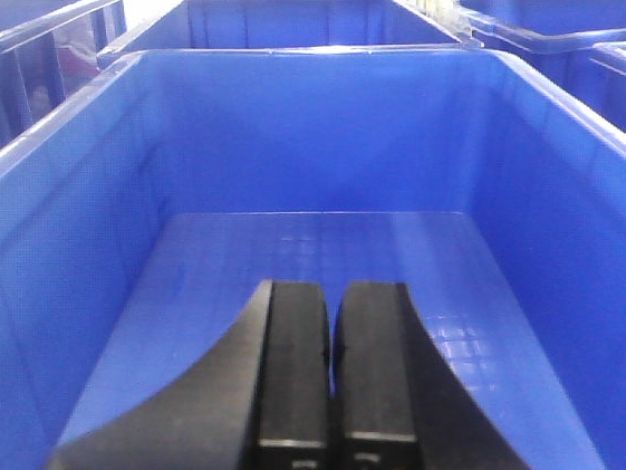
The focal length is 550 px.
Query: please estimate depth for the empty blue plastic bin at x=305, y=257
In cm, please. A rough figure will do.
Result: 48 centimeters
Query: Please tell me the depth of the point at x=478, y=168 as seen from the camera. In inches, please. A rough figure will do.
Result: 20 inches
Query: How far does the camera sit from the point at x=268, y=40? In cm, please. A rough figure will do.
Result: 88 centimeters
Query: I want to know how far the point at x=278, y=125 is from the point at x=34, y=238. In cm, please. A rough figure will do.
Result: 27 centimeters
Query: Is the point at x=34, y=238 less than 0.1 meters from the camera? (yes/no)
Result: no
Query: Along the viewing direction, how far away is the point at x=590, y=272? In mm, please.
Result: 312 millimeters
